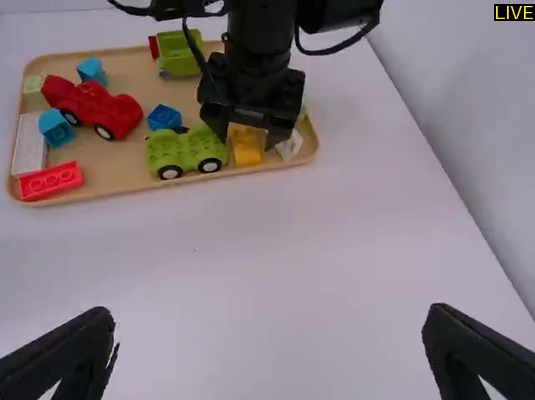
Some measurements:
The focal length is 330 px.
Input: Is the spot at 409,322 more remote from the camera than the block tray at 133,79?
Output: no
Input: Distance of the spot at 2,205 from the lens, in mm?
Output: 369
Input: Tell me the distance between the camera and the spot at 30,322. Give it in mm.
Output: 312
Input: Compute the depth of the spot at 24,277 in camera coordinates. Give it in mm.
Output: 333
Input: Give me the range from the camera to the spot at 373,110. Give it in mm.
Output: 504
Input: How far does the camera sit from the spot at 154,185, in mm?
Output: 391
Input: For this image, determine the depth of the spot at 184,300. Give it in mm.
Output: 334
